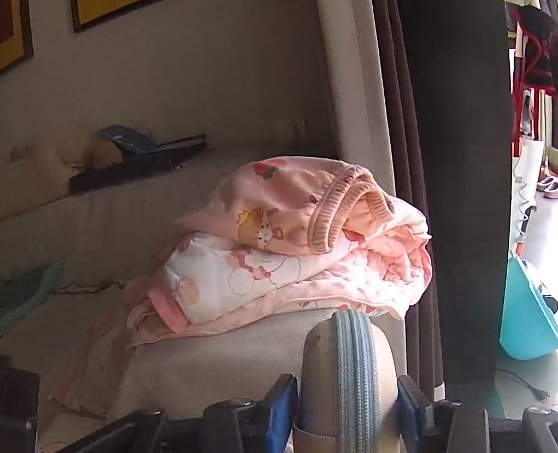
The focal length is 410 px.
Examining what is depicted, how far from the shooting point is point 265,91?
43.68 inches

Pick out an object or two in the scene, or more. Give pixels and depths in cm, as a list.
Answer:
- round tan pouch (347, 394): 10.6 cm
- dark curtain (410, 137): 67.9 cm
- pink bedding (295, 246): 41.9 cm

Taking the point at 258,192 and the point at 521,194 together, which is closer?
the point at 258,192

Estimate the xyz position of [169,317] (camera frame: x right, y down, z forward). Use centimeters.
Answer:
(-11.1, 8.7, 38.9)

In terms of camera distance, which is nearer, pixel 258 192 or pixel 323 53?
pixel 258 192

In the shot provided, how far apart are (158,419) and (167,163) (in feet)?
3.100

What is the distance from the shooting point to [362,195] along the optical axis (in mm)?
448

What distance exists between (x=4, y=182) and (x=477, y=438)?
4.619 feet

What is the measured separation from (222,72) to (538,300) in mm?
1090

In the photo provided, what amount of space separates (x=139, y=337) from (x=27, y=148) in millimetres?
1131

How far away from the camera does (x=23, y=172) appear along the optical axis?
1.073m

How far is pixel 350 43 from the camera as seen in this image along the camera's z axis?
2.029 ft

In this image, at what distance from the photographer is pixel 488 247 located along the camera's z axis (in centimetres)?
85.4

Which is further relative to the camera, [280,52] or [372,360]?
[280,52]

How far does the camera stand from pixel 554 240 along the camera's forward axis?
176.3cm

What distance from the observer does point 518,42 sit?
1051 millimetres

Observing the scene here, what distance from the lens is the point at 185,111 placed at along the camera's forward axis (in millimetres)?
1165

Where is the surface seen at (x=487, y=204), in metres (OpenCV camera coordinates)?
(0.454, -0.059, 0.815)
